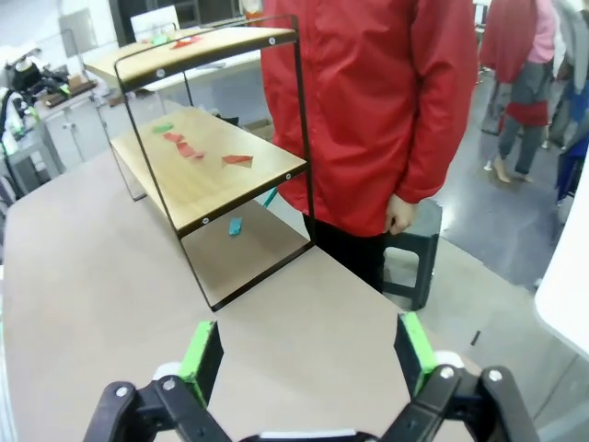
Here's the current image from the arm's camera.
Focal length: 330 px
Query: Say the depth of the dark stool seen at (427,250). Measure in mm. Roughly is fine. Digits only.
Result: 1181
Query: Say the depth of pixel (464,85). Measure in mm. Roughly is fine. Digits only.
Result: 462
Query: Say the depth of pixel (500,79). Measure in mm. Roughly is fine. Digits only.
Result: 1626
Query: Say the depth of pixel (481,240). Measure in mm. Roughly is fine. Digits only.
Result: 1644
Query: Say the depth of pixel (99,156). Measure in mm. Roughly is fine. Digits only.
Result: 936
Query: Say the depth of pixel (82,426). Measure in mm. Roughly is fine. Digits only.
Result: 329
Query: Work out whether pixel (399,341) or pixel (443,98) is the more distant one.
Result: pixel (443,98)
